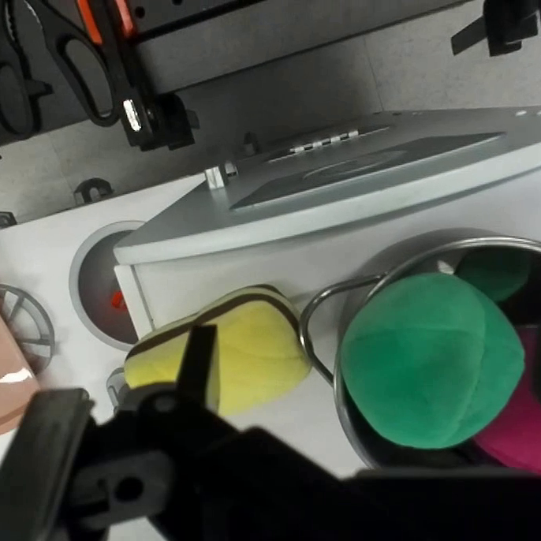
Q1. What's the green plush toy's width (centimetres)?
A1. 6.1

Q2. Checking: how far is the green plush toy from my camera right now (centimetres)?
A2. 19.3

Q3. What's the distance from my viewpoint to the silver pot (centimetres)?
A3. 22.1

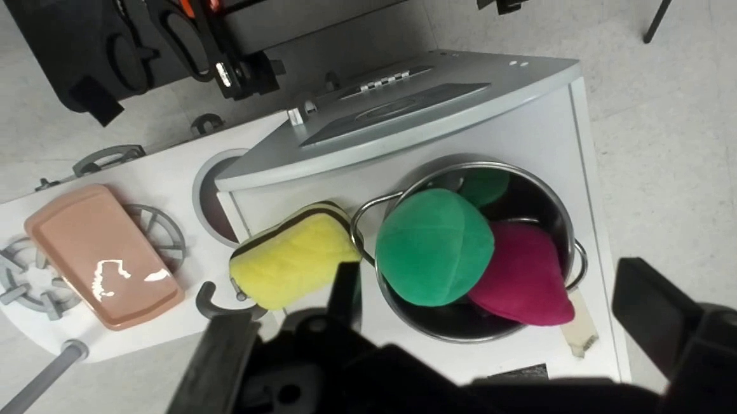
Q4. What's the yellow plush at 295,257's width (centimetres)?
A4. 4.9

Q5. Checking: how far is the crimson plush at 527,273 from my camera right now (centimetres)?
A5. 26.7

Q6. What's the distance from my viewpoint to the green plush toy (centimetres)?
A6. 23.5

